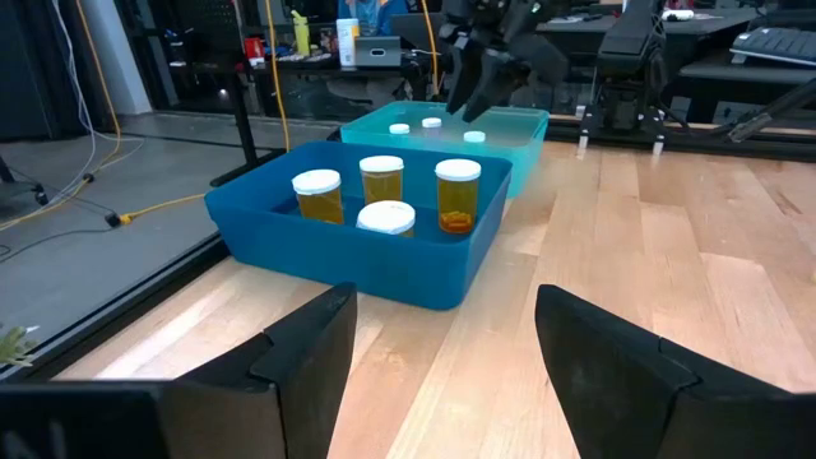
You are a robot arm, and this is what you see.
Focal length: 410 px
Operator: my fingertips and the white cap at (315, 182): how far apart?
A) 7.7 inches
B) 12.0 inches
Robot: B
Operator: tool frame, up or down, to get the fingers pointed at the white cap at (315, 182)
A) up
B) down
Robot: B
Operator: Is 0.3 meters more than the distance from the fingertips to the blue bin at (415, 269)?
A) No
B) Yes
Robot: B
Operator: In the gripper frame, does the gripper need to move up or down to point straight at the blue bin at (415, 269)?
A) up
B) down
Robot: B
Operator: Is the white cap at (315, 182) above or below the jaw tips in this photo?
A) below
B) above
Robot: B
